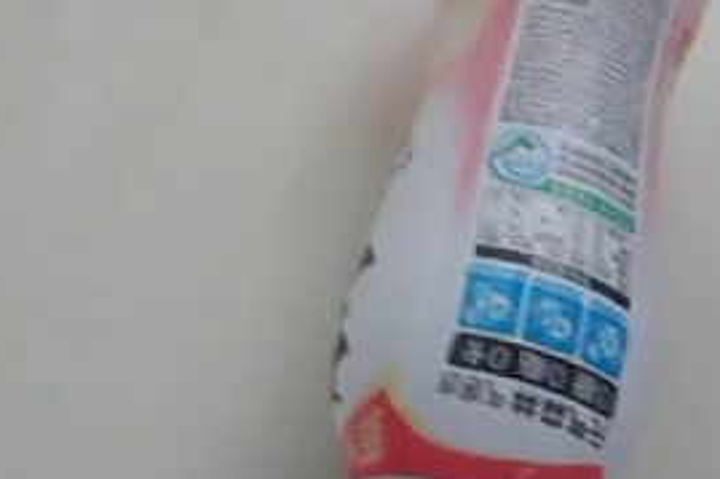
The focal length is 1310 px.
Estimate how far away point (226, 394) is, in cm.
30.5
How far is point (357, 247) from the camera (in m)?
0.323
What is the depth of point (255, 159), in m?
0.328
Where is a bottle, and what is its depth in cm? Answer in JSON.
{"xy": [533, 210], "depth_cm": 26.3}
